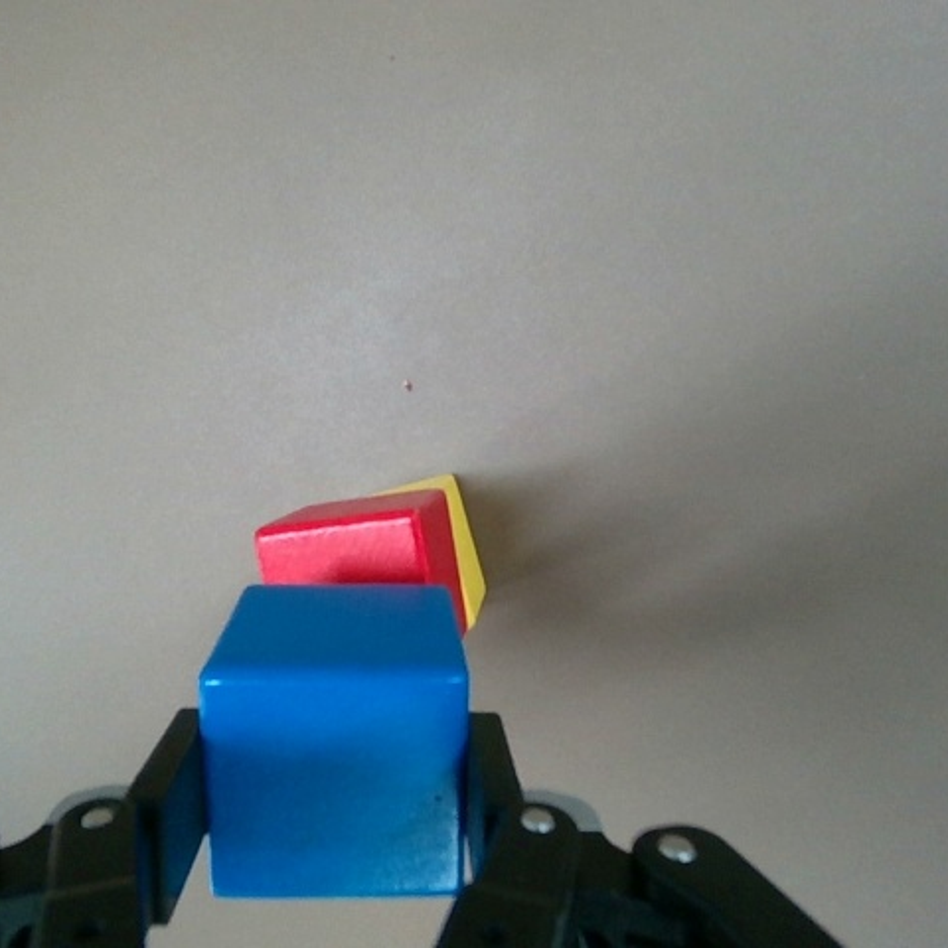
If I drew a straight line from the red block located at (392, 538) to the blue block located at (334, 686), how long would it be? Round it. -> I get 7cm.
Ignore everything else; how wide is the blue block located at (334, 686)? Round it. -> 5cm wide.
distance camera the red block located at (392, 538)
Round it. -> It's 20cm away.
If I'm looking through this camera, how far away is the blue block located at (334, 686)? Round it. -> About 14cm from the camera.
